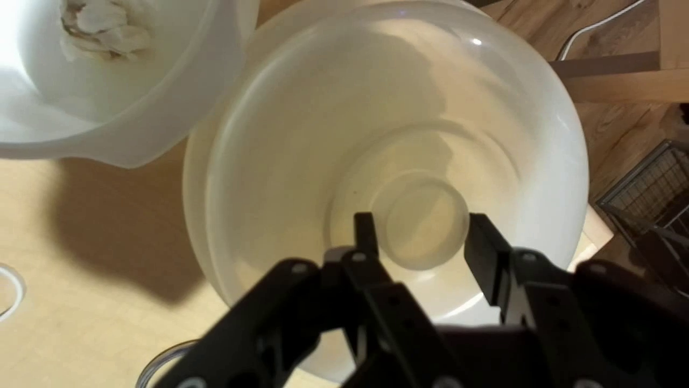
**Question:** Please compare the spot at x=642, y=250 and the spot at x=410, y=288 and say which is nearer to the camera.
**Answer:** the spot at x=410, y=288

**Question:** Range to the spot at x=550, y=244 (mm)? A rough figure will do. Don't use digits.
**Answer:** one hundred ninety-four millimetres

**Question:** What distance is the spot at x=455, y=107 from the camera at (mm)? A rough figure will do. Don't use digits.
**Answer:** one hundred seventy-eight millimetres

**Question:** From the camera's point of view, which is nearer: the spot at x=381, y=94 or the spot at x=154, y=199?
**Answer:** the spot at x=381, y=94

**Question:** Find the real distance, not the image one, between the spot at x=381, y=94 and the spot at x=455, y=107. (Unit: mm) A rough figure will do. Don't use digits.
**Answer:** thirty-four millimetres

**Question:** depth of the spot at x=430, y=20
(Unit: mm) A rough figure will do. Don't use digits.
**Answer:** one hundred sixty-seven millimetres

